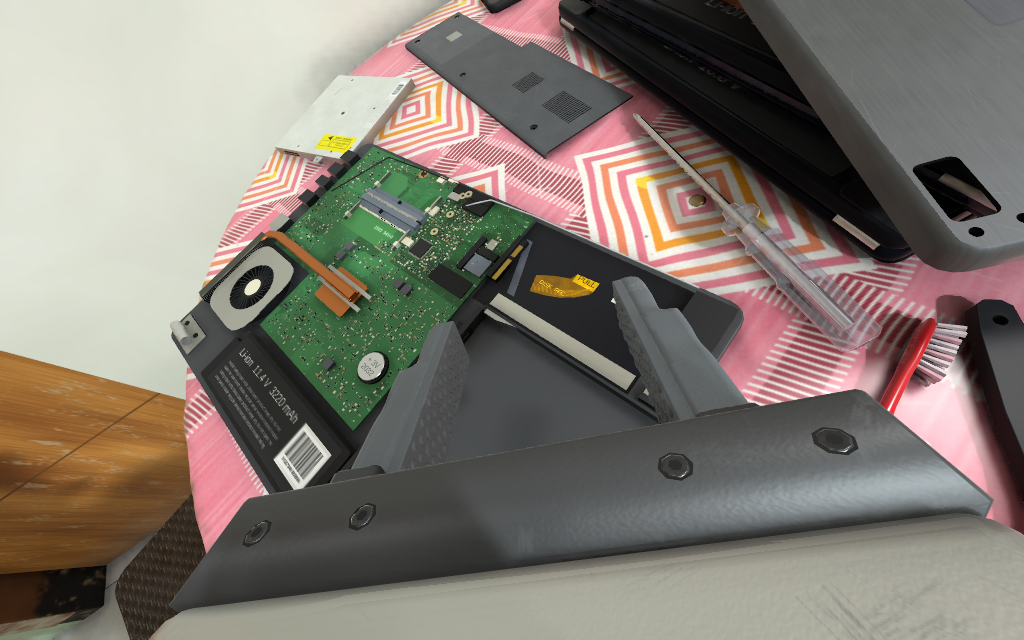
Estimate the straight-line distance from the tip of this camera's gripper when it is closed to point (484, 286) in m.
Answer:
0.12

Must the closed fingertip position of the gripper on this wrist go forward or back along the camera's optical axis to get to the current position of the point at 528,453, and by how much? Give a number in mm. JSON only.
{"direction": "back", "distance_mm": 88}

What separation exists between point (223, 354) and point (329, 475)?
0.491 ft

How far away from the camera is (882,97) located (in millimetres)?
162

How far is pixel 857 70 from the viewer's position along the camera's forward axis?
170 mm

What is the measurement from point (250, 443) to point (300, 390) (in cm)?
4.3

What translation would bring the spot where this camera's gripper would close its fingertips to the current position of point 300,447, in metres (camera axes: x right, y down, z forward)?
(-0.141, 0.078, 0.085)

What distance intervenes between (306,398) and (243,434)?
0.157ft

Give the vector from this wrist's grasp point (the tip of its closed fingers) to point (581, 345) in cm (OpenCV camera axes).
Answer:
(3.1, 1.4, 7.3)

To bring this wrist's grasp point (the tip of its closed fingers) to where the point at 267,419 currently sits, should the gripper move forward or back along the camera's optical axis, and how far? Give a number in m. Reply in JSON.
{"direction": "forward", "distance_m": 0.101}

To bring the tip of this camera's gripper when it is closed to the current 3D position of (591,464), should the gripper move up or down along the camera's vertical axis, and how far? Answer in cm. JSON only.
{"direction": "down", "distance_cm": 2.1}

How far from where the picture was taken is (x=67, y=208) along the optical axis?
1.536 ft

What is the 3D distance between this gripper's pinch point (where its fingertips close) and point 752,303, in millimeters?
147

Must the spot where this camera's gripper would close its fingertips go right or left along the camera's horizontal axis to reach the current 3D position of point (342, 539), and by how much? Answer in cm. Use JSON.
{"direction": "left", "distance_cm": 3.7}

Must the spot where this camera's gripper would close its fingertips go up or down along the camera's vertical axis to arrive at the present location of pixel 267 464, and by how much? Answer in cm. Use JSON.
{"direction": "down", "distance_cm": 8.9}

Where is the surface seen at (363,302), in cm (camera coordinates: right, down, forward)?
(-11.1, -1.3, 28.6)

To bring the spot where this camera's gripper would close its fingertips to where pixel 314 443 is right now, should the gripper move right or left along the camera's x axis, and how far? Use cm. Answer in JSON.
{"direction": "left", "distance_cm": 13.2}

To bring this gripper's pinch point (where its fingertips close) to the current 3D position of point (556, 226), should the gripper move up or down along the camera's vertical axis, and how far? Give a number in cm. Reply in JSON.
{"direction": "up", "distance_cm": 6.6}

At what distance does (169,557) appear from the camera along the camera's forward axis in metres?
0.57

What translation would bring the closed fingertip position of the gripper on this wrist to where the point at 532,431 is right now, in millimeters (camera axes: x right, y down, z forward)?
(2, 61, 59)
